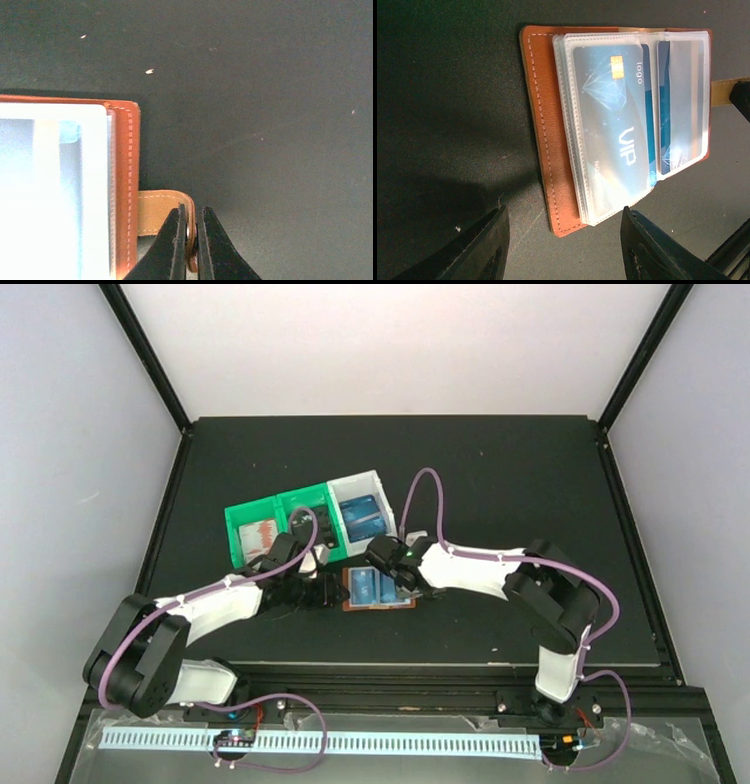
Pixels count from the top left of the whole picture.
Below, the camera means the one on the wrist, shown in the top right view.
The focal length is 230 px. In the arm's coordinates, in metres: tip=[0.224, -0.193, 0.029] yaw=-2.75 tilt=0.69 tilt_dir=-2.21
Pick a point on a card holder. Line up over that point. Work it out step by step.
Card holder: pixel (544, 134)
Spot straight below the gripper: (537, 202)
Error right in the image ≈ 0.000 m
Error up in the image ≈ 0.036 m
Image right, in the arm's axes = (cos(yaw), sin(yaw)) = (cos(-2.75), sin(-2.75)) = (-0.924, -0.382)
Image up, in the arm's axes = (-sin(yaw), cos(yaw)) = (0.382, -0.924)
Move = error right * image right + error up * image up = 0.000 * (-0.924, -0.382) + 0.036 * (0.382, -0.924) = (0.014, -0.033) m
Target = tip + move = (0.224, -0.193) + (0.014, -0.033) = (0.238, -0.226) m
Distance to move = sqrt(0.014^2 + (-0.033)^2) = 0.036 m
Already lined up (within 0.02 m)? 0.036 >= 0.02, so no
